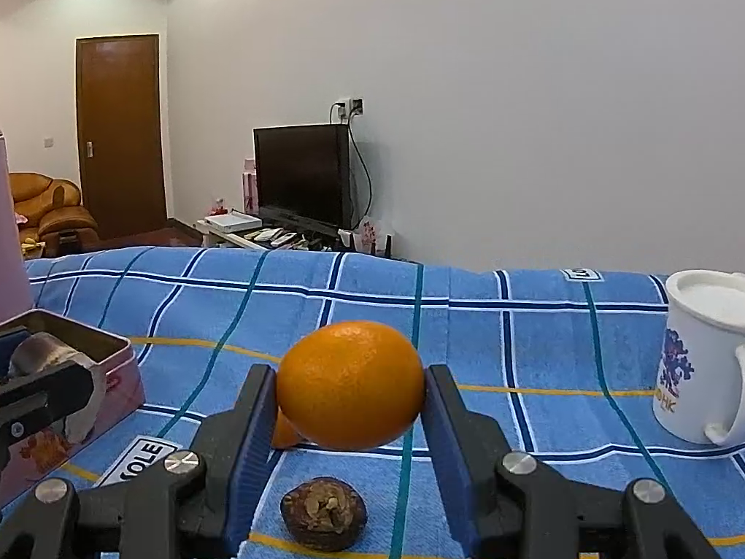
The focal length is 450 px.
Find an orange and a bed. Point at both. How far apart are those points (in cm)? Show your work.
Orange: at (350, 395), depth ≈ 10.4 cm
Bed: at (560, 336), depth ≈ 33.0 cm
Gap across the image ≈ 17.5 cm
Depth gap = 33.0 - 10.4 = 22.6 cm
Distance = √(gap across the image² + depth gap²) = √(17.5² + 22.6²) = 28.6 cm
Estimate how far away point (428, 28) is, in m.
1.477
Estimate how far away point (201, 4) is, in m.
3.074
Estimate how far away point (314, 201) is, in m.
2.016
